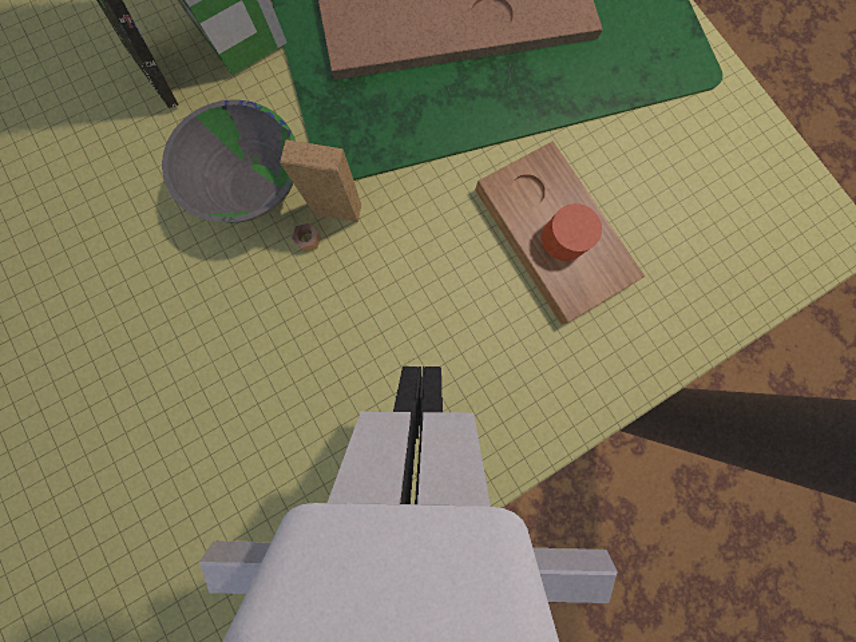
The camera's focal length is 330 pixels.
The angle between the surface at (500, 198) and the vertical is 89°.
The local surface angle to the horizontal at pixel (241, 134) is 55°.
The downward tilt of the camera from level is 82°.
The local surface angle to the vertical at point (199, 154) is 34°.
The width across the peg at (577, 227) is 3.3cm.
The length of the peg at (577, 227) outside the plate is 1.9cm.
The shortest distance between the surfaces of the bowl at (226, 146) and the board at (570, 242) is 12.1cm.
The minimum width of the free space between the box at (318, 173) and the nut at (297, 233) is 1.0cm.
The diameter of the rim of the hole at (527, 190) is 2.5cm.
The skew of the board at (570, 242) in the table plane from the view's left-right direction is 60°.
